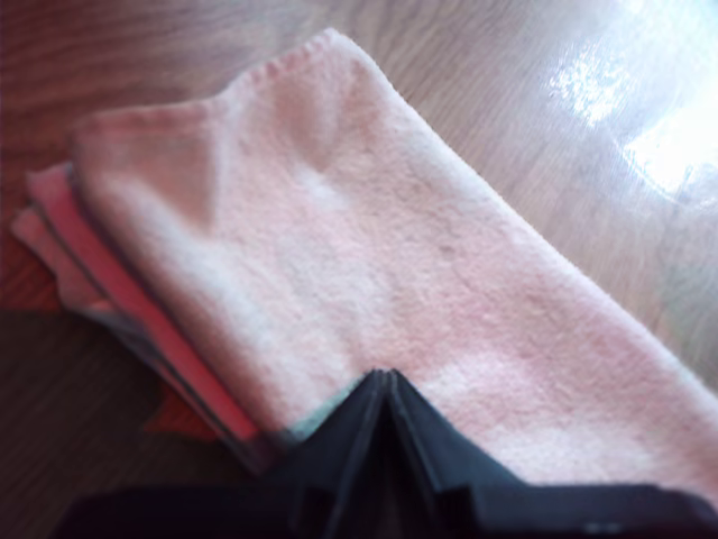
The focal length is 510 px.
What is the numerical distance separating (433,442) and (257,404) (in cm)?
4.2

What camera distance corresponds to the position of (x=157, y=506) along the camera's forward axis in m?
0.056

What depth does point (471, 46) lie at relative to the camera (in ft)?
0.831

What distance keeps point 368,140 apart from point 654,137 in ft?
0.712

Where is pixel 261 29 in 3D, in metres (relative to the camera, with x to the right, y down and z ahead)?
(-0.039, -0.092, 0.190)

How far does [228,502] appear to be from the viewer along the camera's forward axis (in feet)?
0.184

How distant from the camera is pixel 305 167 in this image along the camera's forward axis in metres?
0.152

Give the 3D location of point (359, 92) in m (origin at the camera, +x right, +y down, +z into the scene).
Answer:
(-0.002, -0.061, 0.170)

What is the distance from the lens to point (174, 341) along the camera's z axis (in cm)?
11.6

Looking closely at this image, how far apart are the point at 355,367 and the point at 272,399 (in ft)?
0.080

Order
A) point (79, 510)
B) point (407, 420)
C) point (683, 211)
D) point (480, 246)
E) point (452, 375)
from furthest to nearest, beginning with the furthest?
point (683, 211), point (480, 246), point (452, 375), point (407, 420), point (79, 510)

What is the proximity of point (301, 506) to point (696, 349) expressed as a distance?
0.712 ft

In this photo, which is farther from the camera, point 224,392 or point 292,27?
point 292,27

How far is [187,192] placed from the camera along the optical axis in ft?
0.429

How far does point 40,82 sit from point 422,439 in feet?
0.452

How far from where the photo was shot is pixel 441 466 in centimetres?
8.4

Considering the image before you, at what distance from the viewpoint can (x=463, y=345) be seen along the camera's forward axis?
0.146 m

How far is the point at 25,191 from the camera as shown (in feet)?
0.406

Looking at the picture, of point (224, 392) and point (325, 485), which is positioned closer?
point (325, 485)

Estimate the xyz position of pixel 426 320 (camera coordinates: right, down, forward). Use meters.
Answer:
(0.017, 0.013, 0.145)

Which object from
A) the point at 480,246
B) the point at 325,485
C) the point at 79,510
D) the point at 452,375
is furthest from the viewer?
the point at 480,246

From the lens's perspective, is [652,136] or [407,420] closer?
[407,420]
